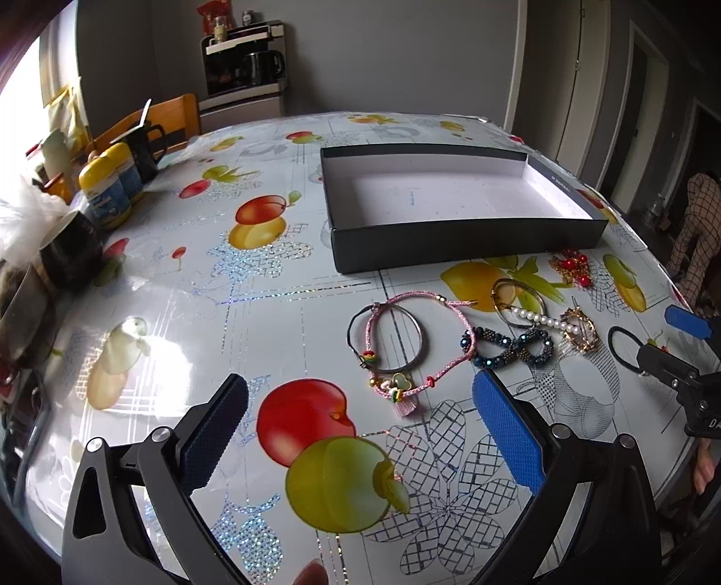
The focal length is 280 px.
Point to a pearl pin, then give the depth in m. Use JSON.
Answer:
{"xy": [536, 317], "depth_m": 0.167}

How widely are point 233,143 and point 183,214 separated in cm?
27.4

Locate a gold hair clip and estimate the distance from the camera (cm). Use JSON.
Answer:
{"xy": [581, 330], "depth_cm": 15.6}

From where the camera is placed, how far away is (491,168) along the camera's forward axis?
32.1cm

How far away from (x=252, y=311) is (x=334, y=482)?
0.405 feet

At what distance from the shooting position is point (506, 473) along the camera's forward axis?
4.29 inches

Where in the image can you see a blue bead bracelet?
(511, 344)

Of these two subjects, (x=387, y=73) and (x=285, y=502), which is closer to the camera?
(x=285, y=502)

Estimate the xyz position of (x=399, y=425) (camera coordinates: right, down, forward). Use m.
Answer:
(0.020, 0.066, 0.132)

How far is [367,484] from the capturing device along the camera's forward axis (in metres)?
0.112

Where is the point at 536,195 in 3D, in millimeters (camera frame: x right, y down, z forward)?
(234, -135, 297)

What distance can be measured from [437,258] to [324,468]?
0.165 metres

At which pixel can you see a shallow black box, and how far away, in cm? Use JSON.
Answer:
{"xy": [464, 250], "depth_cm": 20.5}

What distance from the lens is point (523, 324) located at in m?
0.168

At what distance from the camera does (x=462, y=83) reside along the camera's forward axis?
44.20 inches

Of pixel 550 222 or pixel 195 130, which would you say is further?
pixel 195 130

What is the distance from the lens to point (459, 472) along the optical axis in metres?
0.113

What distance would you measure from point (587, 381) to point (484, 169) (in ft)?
0.972

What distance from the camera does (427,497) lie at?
105 millimetres

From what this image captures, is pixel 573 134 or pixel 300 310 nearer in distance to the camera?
pixel 300 310

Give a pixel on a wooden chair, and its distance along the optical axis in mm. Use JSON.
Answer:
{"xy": [157, 119], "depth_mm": 490}

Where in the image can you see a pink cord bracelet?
(408,346)

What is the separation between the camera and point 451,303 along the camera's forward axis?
0.183 m
